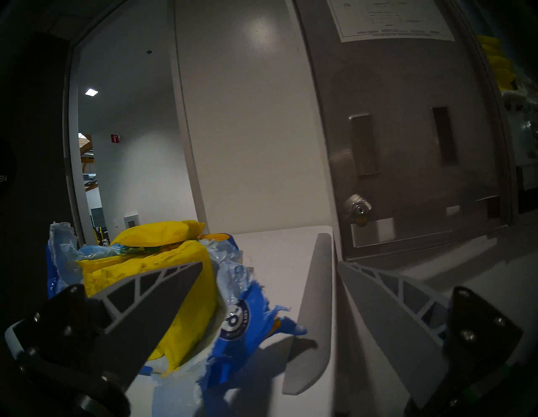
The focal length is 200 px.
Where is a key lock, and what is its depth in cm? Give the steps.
Position in the image: (357, 206)
Edges: (345, 201), (368, 217)
Apparent span = √((368 - 345)² + (217 - 201)²) = 28 px
Real span ≈ 3.8 cm
Distance from the camera = focal length × real span / apparent span = 200 × 3.8 / 28 = 27.1 cm
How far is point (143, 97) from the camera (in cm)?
241.0
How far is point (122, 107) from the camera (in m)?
2.497
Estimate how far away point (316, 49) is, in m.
0.265
